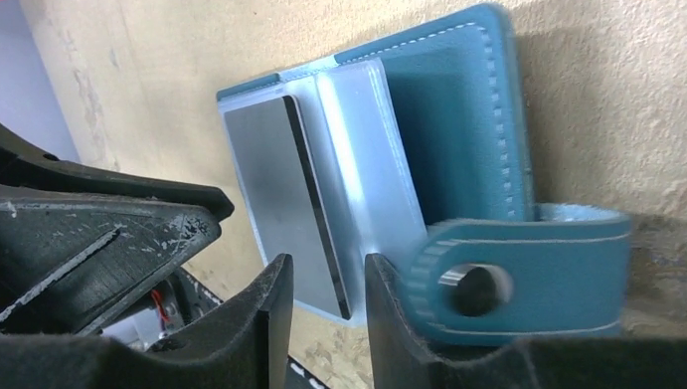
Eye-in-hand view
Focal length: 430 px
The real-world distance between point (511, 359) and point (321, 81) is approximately 0.102m.
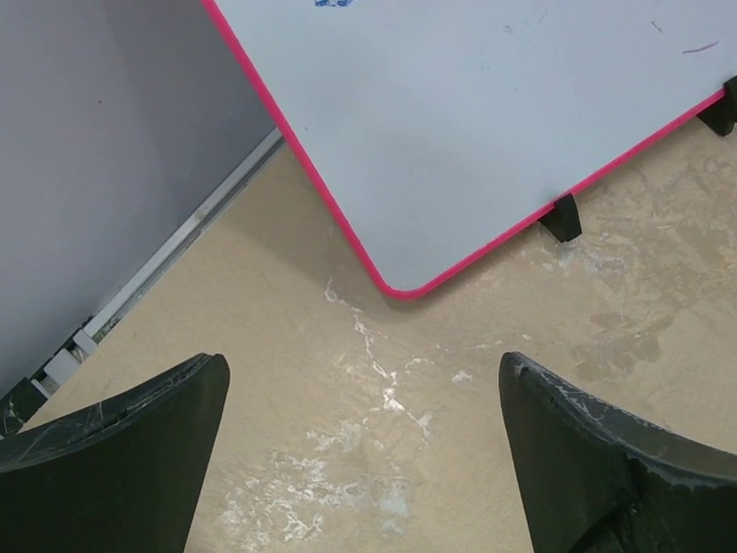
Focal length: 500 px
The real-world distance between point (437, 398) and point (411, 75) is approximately 0.198m.
